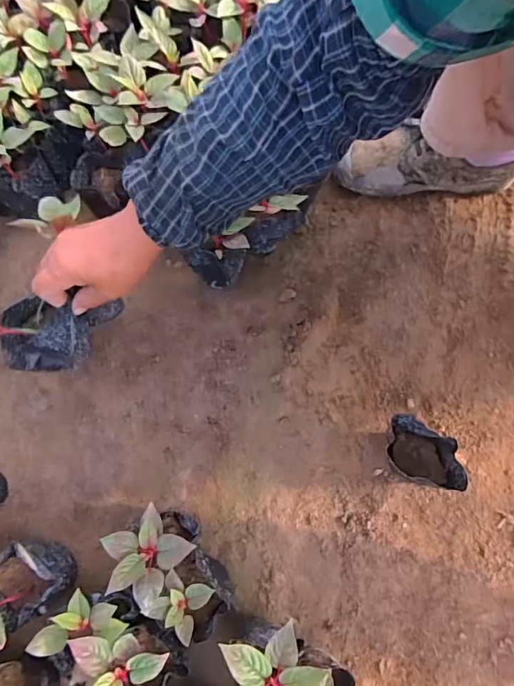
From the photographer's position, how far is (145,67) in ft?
1.881

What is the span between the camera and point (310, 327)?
563mm

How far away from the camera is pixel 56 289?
418 mm

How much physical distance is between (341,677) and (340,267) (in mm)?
477

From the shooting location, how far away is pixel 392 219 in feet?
2.074

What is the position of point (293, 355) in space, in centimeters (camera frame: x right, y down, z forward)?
(4.6, 1.8, 55.1)

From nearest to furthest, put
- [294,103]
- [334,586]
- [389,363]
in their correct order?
[294,103] → [334,586] → [389,363]

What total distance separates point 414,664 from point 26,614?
411 millimetres

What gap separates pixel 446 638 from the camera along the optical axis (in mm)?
446

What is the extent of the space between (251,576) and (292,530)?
6.9 centimetres

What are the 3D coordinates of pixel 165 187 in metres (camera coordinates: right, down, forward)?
(-0.078, -0.129, 0.379)

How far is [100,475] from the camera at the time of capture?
1.693 ft

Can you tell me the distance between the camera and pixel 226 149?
0.354 meters

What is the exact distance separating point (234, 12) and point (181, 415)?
536mm

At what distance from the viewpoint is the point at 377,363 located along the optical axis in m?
0.553

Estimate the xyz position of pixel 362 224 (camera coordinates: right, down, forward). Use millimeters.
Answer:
(150, -164, 627)

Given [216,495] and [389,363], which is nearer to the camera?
[216,495]

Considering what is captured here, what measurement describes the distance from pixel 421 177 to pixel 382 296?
17.1 centimetres

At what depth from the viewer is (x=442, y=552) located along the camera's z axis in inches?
18.53

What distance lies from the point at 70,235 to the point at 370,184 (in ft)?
1.361

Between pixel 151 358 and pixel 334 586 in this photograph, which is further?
pixel 151 358

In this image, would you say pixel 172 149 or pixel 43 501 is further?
pixel 43 501

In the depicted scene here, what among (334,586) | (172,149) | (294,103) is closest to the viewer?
(294,103)
